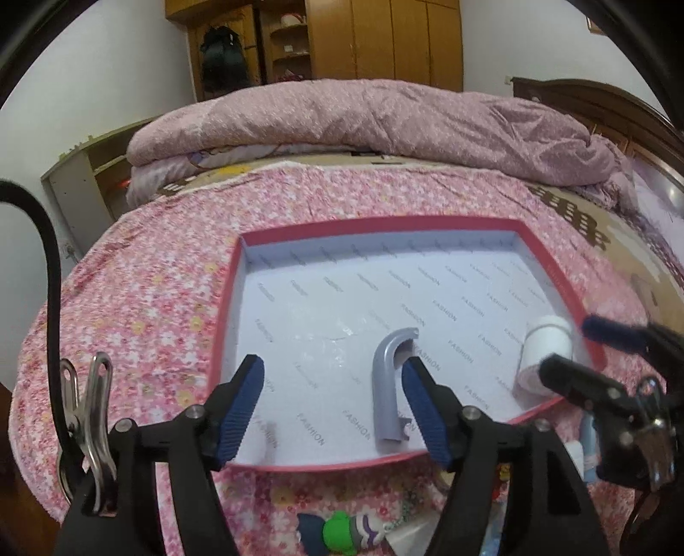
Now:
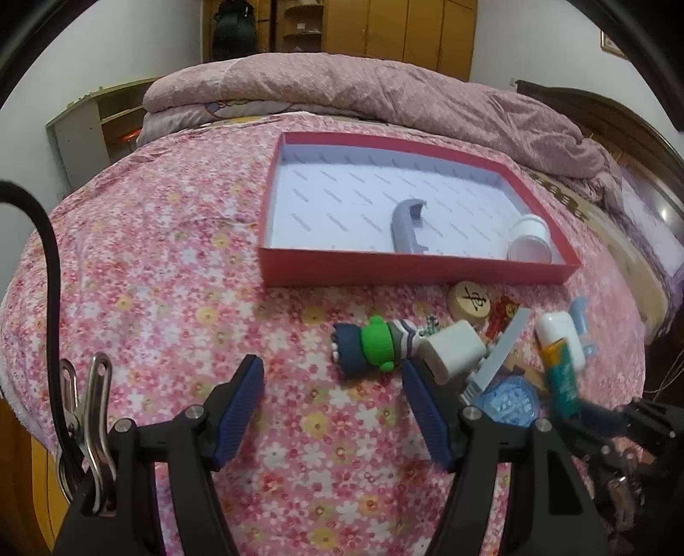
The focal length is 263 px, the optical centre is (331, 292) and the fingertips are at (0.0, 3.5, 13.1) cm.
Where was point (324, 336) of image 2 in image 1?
[291, 518]
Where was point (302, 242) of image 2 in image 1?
[265, 409]
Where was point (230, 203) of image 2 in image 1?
[190, 345]
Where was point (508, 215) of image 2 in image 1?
[526, 297]
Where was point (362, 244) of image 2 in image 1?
[335, 409]
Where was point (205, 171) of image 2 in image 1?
[169, 281]
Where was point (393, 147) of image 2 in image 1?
[381, 228]
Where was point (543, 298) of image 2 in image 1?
[555, 417]
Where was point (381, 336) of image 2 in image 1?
[340, 537]
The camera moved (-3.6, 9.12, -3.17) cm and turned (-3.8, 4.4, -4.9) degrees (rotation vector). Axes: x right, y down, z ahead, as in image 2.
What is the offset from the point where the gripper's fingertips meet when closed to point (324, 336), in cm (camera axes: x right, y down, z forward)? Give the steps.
Match in image 1: (291, 518)
Lens distortion: too large to triangulate
Depth by eye ≈ 14.1 cm
Right of the camera = (x - centre x) * depth / focal length = (324 - 331) * 14.1 / 263 = -0.4 cm
Down from the camera = (y - centre y) * depth / focal length = (336 - 292) * 14.1 / 263 = 2.4 cm
From the fingertips = (right, down, depth) - fingertips = (-0.4, 2.4, 14.1) - (0.0, 3.5, 13.1) = (-0.4, -1.1, 1.0) cm
Between the fingers? maybe
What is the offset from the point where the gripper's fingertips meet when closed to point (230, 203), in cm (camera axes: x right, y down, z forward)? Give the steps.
Match in image 1: (190, 345)
Lens distortion: too large to triangulate
Depth by eye ≈ 19.6 cm
Right of the camera ≈ -8.3 cm
Down from the camera ≈ -7.3 cm
From the fingertips = (right, down, depth) - fingertips = (-8.3, -7.3, 19.6) - (0.0, 3.5, 13.1) = (-8.3, -10.8, 6.5) cm
Between the fingers? no
